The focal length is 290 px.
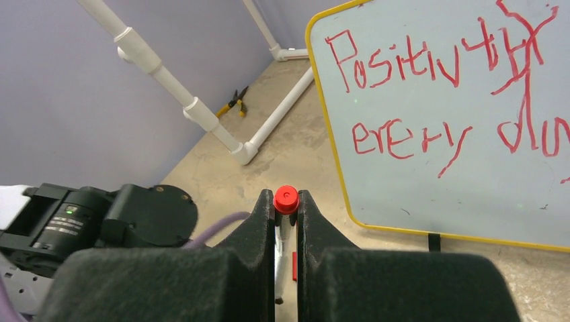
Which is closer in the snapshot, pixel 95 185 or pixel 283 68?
pixel 95 185

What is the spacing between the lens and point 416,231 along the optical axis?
363mm

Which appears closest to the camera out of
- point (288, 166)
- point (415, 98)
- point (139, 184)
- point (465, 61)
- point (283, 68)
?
point (465, 61)

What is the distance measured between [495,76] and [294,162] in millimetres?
379

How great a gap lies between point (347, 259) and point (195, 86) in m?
0.844

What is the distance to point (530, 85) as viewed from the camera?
0.786 ft

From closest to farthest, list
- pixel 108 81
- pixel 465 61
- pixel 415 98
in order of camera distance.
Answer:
pixel 465 61 < pixel 415 98 < pixel 108 81

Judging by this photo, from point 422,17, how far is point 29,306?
1.949ft

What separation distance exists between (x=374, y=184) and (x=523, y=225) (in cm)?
15.5

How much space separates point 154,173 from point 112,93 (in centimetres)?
22.5

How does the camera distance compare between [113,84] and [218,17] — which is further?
[218,17]

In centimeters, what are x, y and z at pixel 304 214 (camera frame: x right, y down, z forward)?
(0.5, 1.8, 10.7)

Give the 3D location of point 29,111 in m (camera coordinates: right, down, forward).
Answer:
(-0.531, -0.109, 0.587)

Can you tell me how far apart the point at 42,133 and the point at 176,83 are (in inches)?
14.12

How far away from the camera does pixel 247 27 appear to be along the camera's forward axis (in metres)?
0.862

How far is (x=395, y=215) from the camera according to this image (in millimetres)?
369

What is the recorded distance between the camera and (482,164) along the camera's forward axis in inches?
11.28

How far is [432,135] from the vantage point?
11.82 inches

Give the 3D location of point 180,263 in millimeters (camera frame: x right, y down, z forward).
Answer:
(-13, 12, 35)

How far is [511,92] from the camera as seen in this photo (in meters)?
0.249

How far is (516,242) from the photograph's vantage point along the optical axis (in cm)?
30.2

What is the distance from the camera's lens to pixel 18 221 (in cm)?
24.6

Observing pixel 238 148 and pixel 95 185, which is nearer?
pixel 238 148
